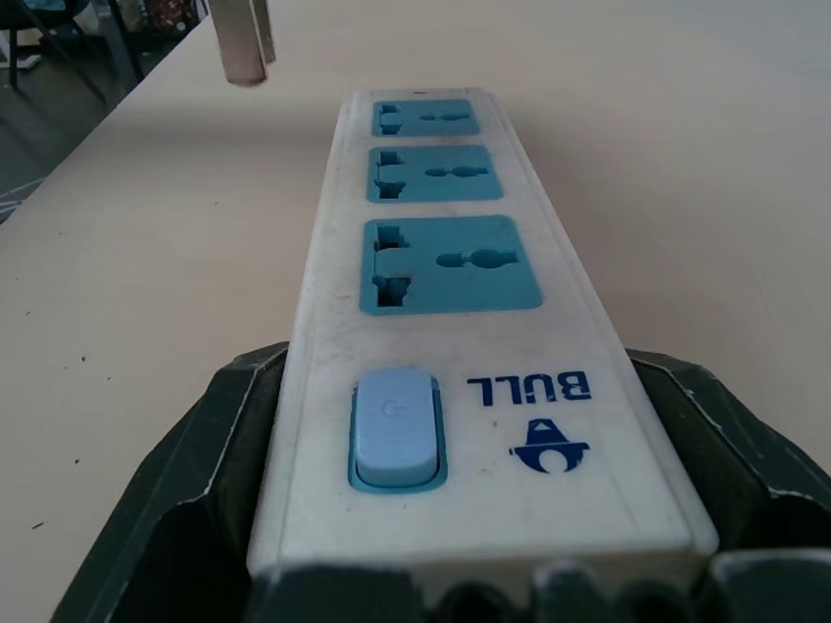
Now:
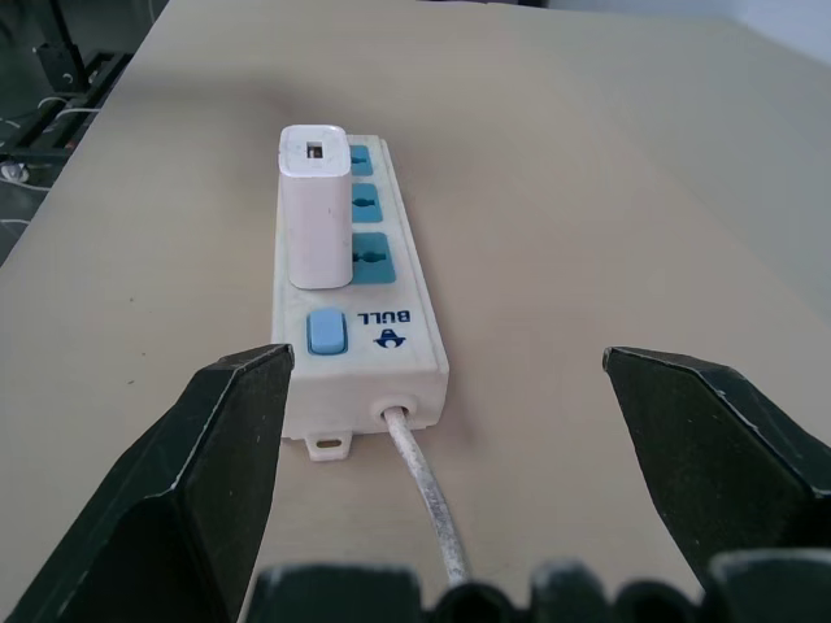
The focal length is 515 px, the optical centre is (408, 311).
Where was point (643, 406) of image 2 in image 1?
on the gripper
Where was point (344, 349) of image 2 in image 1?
[438, 476]
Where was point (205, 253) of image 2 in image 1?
[217, 280]
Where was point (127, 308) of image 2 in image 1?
[87, 371]
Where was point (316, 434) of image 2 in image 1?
out of view
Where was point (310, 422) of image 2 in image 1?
out of view
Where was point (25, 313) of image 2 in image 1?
out of view
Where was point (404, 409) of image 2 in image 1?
hidden
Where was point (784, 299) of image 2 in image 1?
out of view
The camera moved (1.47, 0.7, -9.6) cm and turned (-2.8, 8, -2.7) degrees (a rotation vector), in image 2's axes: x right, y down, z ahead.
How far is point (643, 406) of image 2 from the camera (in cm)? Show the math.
In image 1: it moves with the camera, so can't triangulate
Estimated depth ≈ 9.0 cm
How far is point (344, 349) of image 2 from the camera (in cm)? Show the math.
In image 1: (438, 476)
Lens distortion: small
Without the rotation = (438, 476) rotated by (2.8, -8, 2.7) degrees = (359, 449)
Disparity in y = 449 - 349 = 100 px
Pixels from centre = 449 - 311 = 138 px
Depth = (focal length * move down - pixels from centre * move ahead) / disparity = (515 * 0.7 - 138 * (-9.6)) / 100 = (360.5 - (-1324.8)) / 100 = 1685.3 / 100 = 16.9 cm
